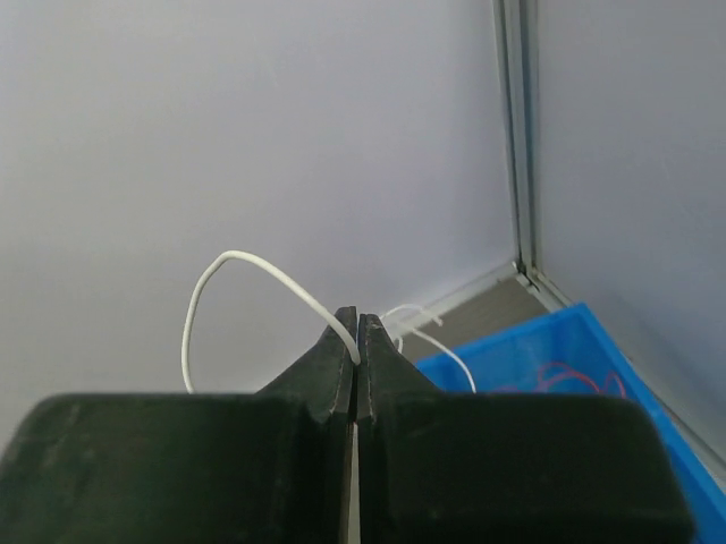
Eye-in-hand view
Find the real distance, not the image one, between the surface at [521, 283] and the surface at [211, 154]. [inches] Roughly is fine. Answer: 19
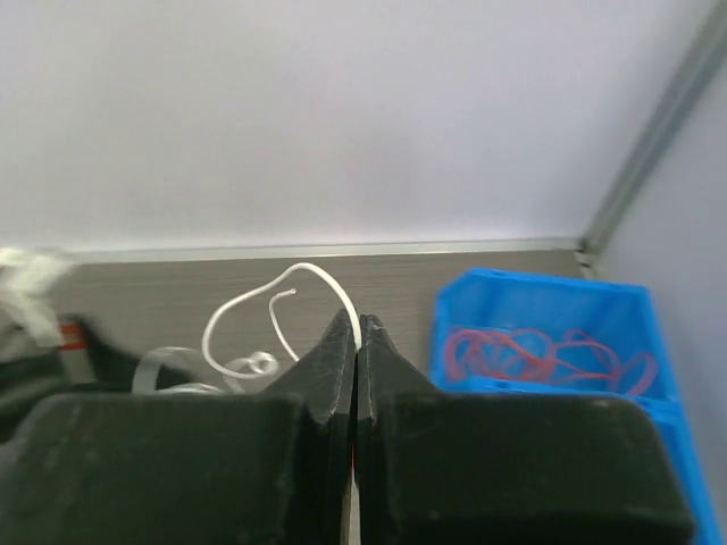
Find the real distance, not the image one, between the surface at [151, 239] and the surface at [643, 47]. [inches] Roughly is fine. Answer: 28
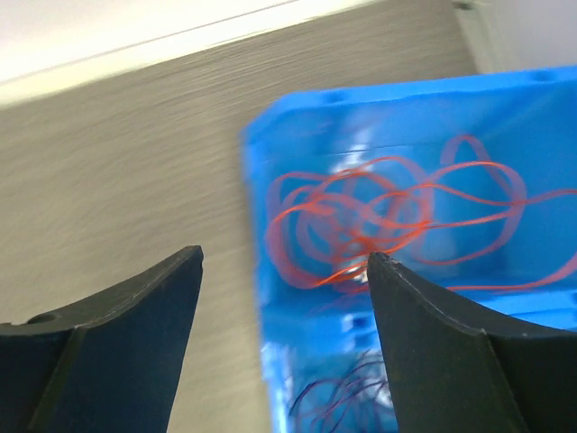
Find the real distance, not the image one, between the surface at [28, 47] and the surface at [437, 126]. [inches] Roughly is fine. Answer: 15
